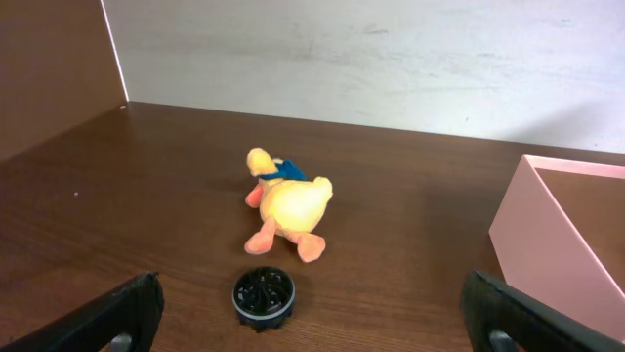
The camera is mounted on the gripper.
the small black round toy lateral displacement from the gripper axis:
left: 0.04 m
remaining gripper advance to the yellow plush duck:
0.21 m
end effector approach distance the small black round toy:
0.12 m
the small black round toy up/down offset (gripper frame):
down: 0.13 m
